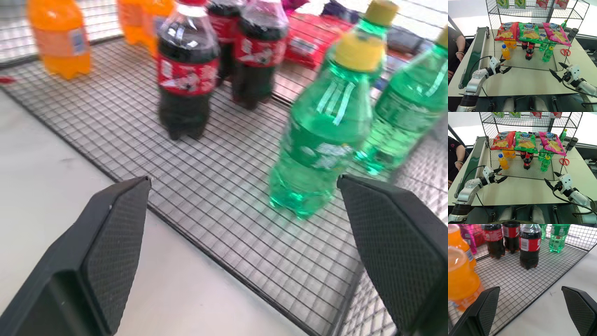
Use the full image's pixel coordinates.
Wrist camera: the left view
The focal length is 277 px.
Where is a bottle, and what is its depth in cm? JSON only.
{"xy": [319, 143], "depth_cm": 19.4}
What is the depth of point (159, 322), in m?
0.19
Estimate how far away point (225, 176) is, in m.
0.30
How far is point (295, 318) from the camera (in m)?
0.20
